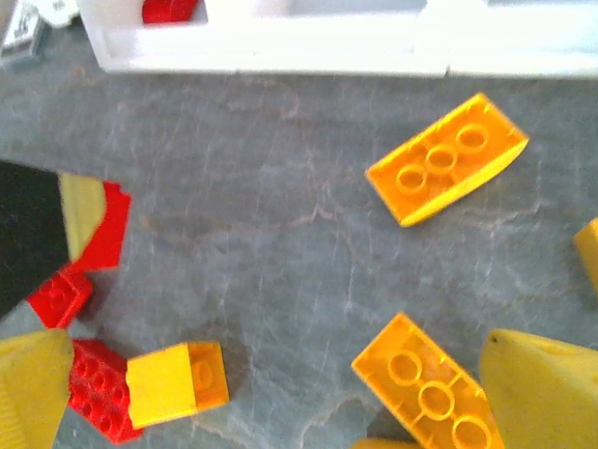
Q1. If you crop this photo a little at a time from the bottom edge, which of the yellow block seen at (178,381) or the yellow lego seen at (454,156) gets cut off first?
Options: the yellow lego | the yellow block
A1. the yellow block

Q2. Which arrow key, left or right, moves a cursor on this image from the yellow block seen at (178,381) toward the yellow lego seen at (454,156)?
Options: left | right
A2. right

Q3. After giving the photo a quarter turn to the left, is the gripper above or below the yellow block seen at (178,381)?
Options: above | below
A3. above

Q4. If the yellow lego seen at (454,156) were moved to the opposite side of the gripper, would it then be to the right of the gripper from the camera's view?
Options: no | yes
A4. no

